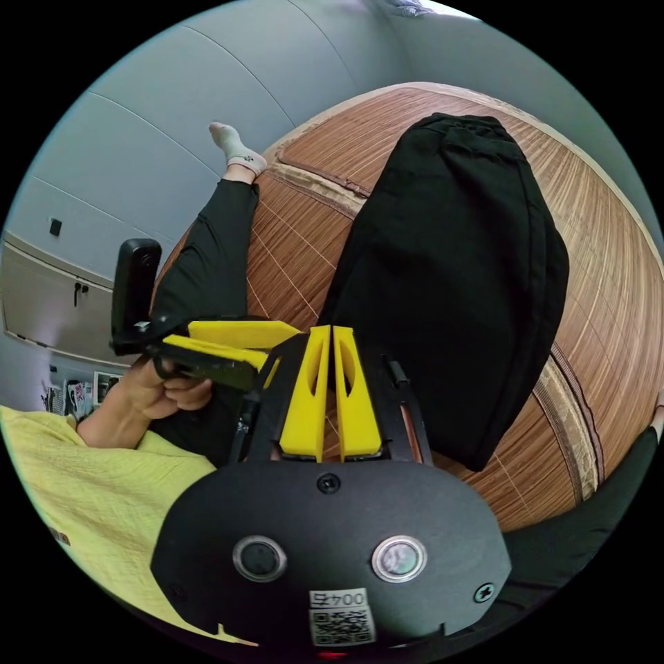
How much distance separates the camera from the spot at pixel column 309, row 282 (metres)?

The depth is 0.279 m.

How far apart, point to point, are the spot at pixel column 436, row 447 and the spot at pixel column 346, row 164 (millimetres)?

Just about 488 mm.

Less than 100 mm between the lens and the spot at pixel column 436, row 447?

no

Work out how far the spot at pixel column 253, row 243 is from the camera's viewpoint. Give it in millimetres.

Roughly 377 mm.

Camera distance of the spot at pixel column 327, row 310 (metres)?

0.238 m.

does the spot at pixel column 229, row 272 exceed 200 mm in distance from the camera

yes

